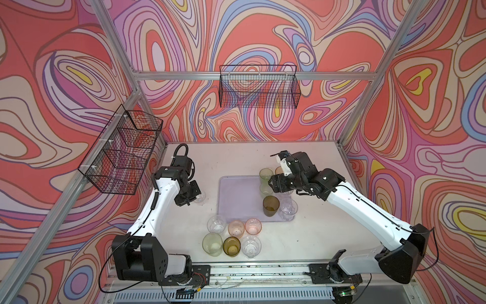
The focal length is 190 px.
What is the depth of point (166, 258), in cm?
46.7
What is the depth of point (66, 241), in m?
0.585
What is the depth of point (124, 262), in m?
0.410
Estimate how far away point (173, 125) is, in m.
1.162
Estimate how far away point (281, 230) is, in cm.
87.1
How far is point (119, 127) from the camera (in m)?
0.771
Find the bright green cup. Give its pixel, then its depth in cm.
(266, 173), 98.0 cm
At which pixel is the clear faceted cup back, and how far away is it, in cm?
(289, 208), 92.0 cm
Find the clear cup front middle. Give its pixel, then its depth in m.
(251, 245), 0.824 m
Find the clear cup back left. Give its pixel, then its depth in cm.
(217, 223), 86.9 cm
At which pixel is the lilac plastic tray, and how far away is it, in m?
(239, 197), 0.963 m
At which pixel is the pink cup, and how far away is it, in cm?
(253, 226), 87.0 cm
